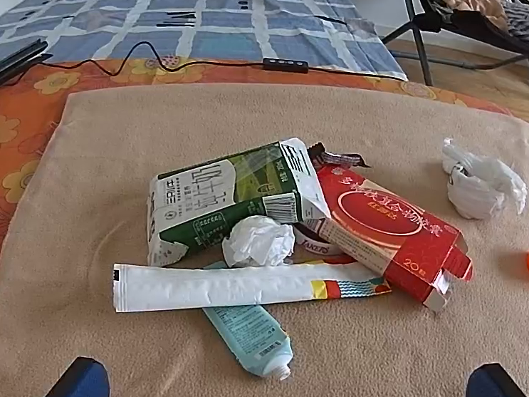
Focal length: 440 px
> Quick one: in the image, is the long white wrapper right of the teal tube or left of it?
left
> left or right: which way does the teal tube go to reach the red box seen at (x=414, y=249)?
right
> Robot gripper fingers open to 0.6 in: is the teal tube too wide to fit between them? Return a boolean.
true
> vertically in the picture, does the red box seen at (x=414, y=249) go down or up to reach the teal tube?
down
